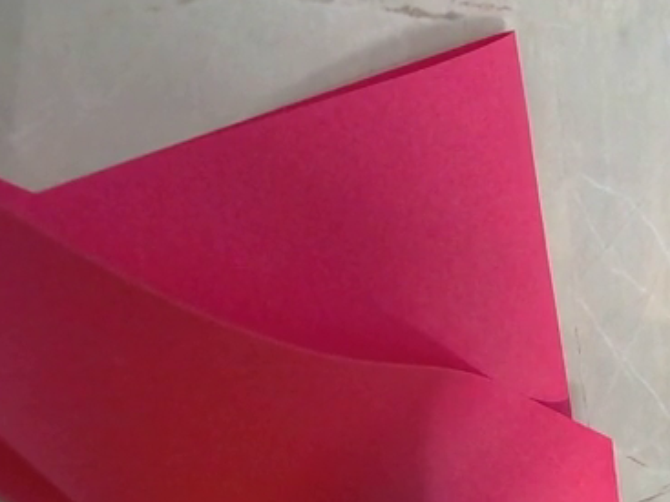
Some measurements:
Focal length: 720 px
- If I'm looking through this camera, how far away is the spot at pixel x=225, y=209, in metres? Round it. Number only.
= 0.07
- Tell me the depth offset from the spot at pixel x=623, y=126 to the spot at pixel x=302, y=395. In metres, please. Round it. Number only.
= -0.02
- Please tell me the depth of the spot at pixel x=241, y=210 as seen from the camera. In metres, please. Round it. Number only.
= 0.07
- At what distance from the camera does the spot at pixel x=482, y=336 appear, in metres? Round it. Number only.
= 0.09
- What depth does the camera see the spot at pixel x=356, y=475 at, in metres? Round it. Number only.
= 0.08
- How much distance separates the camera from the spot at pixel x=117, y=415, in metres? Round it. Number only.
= 0.07
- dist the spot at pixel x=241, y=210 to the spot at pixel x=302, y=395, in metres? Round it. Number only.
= 0.02
